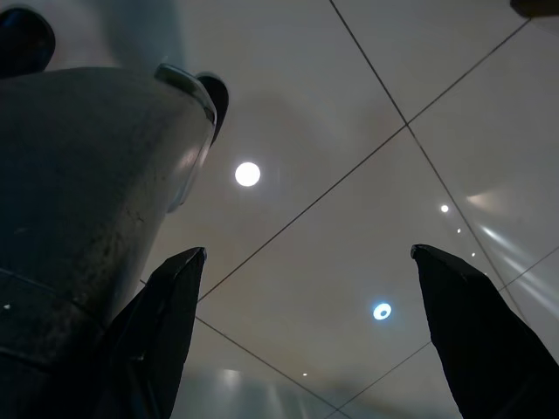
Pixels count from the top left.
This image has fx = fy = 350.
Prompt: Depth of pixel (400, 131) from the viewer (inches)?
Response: Around 24.6 inches.

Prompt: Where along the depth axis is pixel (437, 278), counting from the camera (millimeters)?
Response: About 98 millimeters from the camera.

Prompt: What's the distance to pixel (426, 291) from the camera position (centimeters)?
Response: 10.5 centimeters, roughly.

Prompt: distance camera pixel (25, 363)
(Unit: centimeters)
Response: That's 6.7 centimeters.

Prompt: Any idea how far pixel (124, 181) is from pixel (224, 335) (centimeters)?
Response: ~71.0 centimeters

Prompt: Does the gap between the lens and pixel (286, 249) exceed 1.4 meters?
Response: Nope

